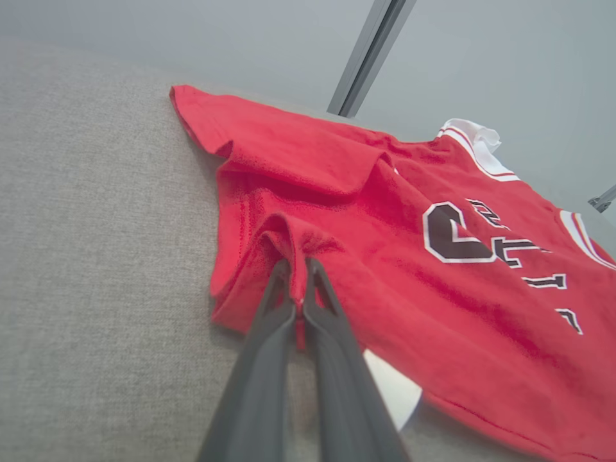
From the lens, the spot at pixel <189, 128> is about 20.8 cm away.
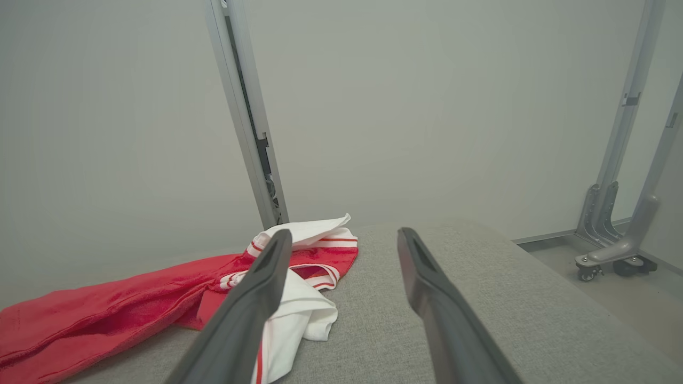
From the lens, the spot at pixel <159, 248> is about 64.9 cm away.
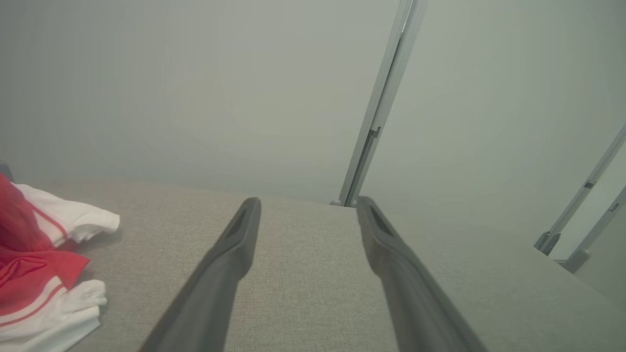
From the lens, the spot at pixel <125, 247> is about 27.1 cm away.
